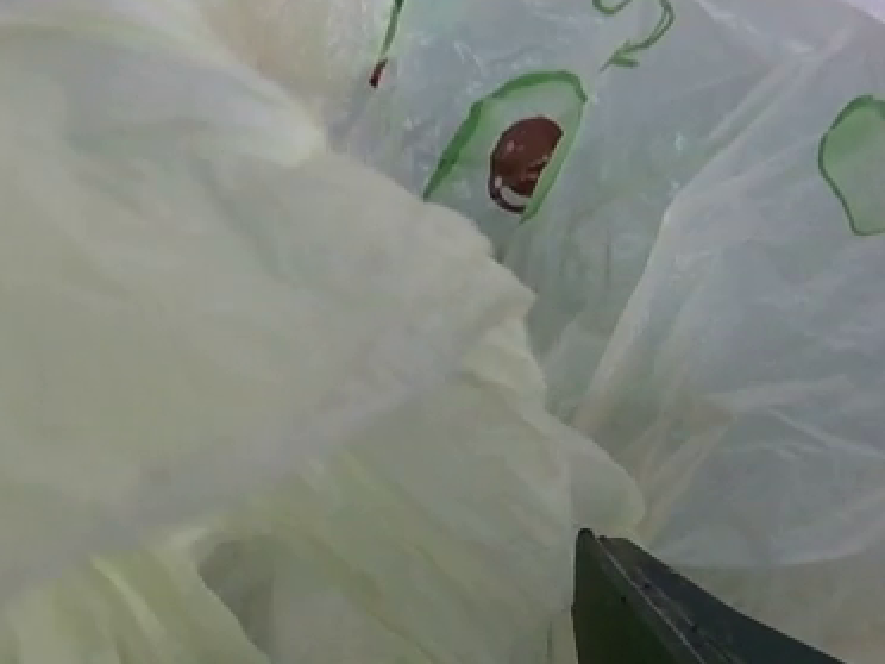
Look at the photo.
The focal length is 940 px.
Estimate the straight-line distance from the gripper tips to the bag at (850, 293). Answer in cm. Format: JSON
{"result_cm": 10.6}

